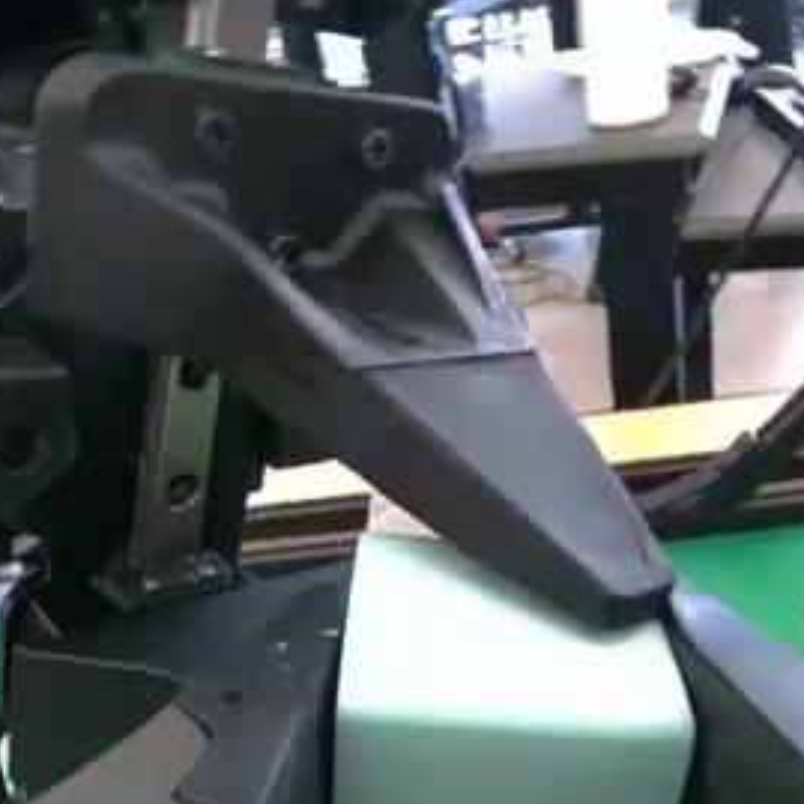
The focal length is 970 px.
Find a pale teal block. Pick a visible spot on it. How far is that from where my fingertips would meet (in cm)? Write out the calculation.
Where the fingertips would meet: at (483, 641), depth ≈ 11.0 cm
Pale teal block: at (515, 715), depth ≈ 8.5 cm
Ahead = object depth - fingertip depth = 8.5 - 11.0 = -2.5 cm
Right of the fingertips ≈ 0.1 cm
Down from the fingertips ≈ 0.2 cm
Distance = √(ahead² + right² + down²) = √((-2.5)² + 0.1² + 0.2²) = 2.5 cm
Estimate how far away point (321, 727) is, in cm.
8.4
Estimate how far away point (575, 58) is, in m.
1.221
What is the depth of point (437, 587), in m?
0.101
